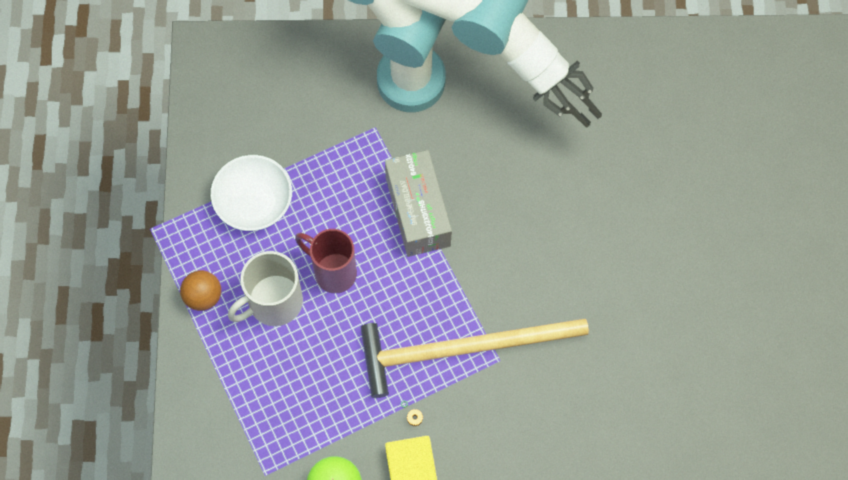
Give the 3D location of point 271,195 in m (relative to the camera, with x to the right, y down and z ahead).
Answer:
(-0.239, -0.070, 2.206)

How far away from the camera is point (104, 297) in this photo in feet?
10.039

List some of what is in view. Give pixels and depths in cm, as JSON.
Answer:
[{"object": "mug", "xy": [331, 255], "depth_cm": 217.4}, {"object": "bowl", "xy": [251, 192], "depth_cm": 220.7}]

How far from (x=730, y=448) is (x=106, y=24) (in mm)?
1877

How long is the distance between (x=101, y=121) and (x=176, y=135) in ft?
3.347

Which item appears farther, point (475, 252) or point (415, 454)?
point (475, 252)

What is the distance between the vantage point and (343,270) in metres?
2.066

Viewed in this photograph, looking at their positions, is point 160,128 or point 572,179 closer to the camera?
point 572,179

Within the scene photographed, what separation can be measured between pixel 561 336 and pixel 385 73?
0.507 m

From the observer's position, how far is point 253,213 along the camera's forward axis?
7.204 feet

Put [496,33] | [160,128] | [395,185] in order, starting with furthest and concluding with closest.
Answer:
1. [160,128]
2. [395,185]
3. [496,33]

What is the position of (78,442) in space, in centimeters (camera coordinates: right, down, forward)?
(-72.5, 42.5, 295.2)

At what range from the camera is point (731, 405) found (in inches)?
82.91

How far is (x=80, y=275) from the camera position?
307.6 centimetres

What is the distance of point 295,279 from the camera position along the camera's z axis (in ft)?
6.952

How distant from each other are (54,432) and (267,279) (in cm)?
102.2

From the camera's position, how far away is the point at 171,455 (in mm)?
2071

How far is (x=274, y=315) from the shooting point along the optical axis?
2084mm
